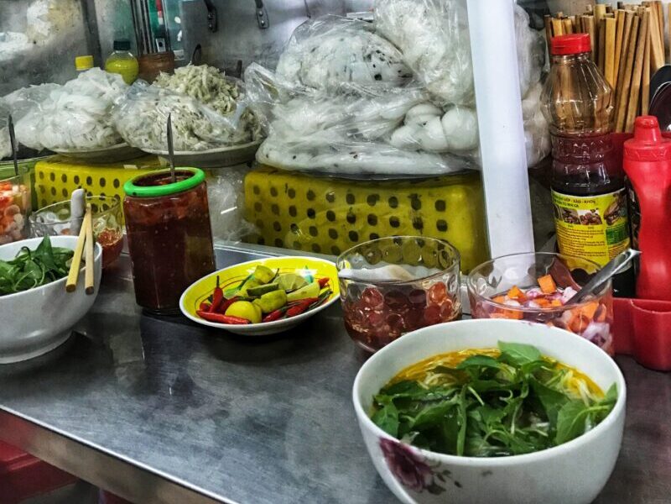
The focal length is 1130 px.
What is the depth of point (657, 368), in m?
0.924
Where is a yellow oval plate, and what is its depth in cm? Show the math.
Location: (243, 273)
Opposite edges: (179, 305), (337, 278)
Apparent size = sqrt((337 - 179)^2 + (305 - 278)^2) = 160 px
True size ≈ 15.6 cm
Depth = focal length * true size / apparent size = 1130 * 15.6 / 160 = 110.2 cm
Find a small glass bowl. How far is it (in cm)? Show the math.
Location: (527, 278)
Opposite edges: (470, 275), (612, 312)
Apparent size = sqrt((612 - 470)^2 + (312 - 275)^2) = 147 px
True size ≈ 12.4 cm
Depth = focal length * true size / apparent size = 1130 * 12.4 / 147 = 95.3 cm
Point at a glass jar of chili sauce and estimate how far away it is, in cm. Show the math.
Location: (167, 235)
Opposite edges: (163, 314), (169, 170)
Apparent size = sqrt((169 - 163)^2 + (314 - 170)^2) = 144 px
True size ≈ 14.0 cm
Depth = focal length * true size / apparent size = 1130 * 14.0 / 144 = 109.9 cm
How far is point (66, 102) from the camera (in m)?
1.350
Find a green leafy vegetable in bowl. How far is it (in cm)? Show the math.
Location: (491, 402)
Opposite edges: (373, 406), (615, 399)
Apparent size = sqrt((615 - 373)^2 + (406 - 399)^2) = 242 px
True size ≈ 17.2 cm
Depth = focal length * true size / apparent size = 1130 * 17.2 / 242 = 80.3 cm
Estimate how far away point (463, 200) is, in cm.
107.8
